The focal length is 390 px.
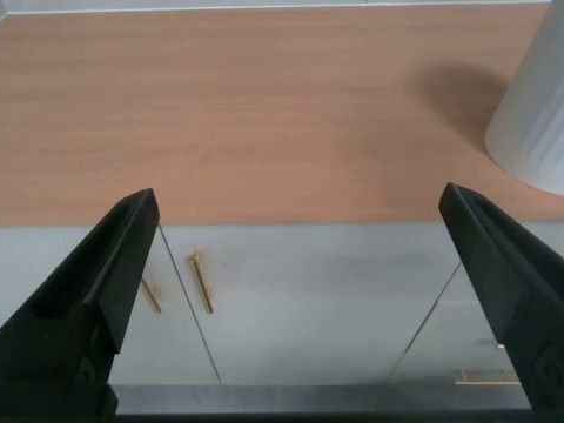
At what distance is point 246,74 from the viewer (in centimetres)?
63.8

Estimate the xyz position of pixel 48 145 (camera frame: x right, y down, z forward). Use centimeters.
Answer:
(-32.0, -9.1, 50.9)

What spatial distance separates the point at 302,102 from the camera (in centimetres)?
58.2

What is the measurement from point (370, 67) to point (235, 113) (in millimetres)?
269

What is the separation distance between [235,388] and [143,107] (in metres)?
0.854

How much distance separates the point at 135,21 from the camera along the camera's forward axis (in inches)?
31.17

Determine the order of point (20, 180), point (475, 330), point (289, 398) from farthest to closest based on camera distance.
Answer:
point (289, 398)
point (475, 330)
point (20, 180)

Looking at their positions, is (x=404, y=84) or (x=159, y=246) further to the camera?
(x=404, y=84)

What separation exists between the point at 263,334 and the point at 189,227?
37.9cm

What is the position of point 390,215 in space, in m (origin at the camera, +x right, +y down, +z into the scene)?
(0.124, 0.005, 0.434)

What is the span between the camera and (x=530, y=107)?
0.426m

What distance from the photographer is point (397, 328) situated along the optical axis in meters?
0.745

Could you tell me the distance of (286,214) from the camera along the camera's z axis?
0.429m

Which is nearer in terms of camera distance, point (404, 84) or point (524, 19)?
point (404, 84)

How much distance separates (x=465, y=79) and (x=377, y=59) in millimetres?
153

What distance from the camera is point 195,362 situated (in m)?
0.895

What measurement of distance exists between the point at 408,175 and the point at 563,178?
0.556 feet

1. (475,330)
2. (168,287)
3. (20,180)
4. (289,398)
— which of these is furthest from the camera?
(289,398)

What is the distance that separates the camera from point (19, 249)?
0.476m

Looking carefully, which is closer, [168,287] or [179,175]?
[179,175]

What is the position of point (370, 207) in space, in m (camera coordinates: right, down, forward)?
(0.102, -0.005, 0.437)

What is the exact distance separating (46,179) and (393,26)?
2.321 feet

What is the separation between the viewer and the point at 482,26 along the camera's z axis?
78.4cm
